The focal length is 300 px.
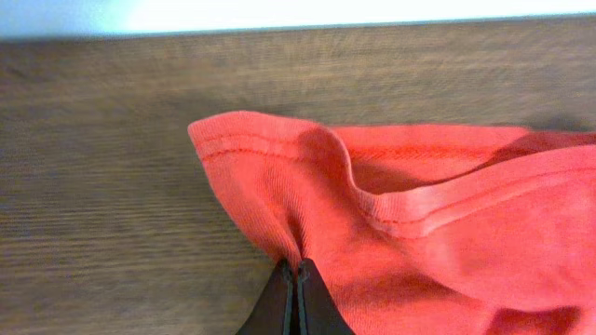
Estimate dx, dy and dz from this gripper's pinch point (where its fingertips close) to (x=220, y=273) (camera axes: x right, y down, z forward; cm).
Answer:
(-2.8, 0.5, 1.6)

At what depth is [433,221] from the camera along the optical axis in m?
0.12

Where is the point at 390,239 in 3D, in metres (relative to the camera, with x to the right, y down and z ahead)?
(0.035, 0.027, 0.115)

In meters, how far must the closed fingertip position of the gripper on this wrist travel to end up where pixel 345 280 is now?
0.03

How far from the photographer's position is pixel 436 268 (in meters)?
0.11

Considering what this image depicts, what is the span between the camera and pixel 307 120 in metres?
0.12

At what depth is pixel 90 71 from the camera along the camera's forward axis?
12.4 cm

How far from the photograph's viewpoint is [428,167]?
122 mm

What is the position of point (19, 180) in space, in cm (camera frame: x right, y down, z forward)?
(-10.7, 0.4, 11.4)

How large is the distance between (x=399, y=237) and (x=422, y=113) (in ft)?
0.17

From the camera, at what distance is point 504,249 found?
0.12m

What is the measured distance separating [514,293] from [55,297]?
0.555ft

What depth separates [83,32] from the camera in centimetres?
12.7

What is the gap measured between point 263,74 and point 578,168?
0.14 m

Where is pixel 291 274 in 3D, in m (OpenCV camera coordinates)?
(-0.002, 0.029, 0.083)

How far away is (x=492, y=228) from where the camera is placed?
0.12m

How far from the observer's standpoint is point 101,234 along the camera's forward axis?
112mm

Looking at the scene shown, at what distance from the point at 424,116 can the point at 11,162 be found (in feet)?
0.54

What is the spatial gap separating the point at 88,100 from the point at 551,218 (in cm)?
19.2

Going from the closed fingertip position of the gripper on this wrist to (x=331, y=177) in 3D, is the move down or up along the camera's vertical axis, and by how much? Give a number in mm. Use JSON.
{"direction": "up", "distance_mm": 30}

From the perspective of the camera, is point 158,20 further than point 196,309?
Yes

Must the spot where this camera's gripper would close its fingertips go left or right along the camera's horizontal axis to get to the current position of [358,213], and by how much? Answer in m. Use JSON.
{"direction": "right", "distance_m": 0.024}

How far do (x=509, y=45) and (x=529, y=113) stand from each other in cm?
3.3
